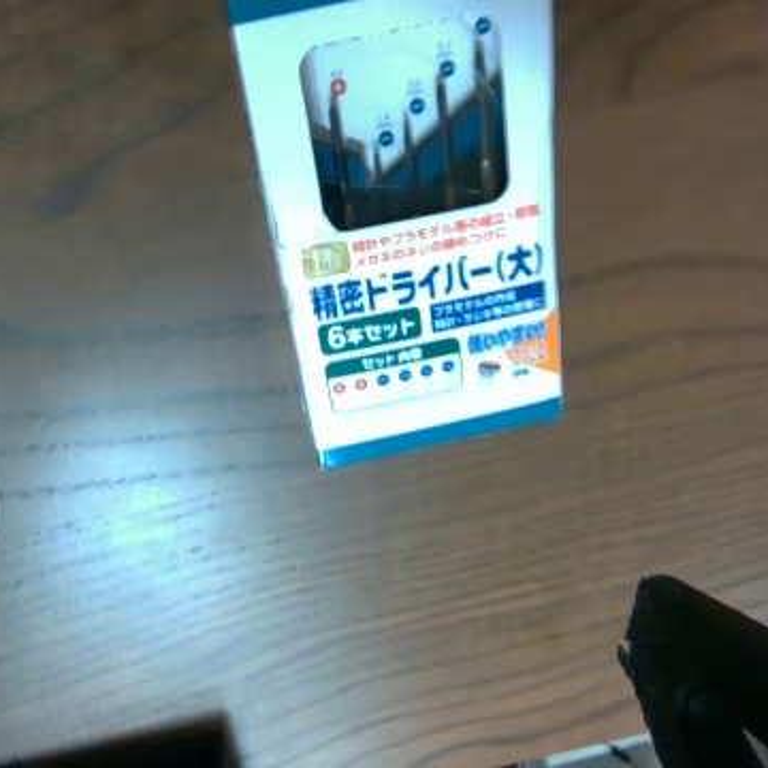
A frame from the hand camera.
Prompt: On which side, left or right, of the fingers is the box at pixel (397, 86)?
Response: right

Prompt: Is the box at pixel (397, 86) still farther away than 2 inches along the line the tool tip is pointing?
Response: Yes

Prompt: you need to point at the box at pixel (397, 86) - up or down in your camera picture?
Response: up

